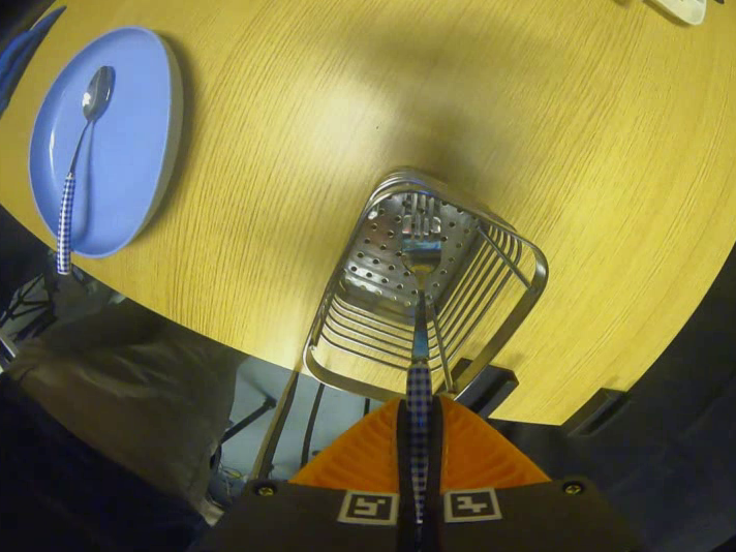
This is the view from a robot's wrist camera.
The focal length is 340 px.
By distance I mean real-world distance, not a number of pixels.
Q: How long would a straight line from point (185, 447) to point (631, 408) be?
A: 498 millimeters
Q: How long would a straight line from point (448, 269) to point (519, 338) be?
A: 97 millimeters
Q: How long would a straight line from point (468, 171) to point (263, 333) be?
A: 213 millimeters
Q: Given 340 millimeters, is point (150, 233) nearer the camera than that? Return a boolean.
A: True
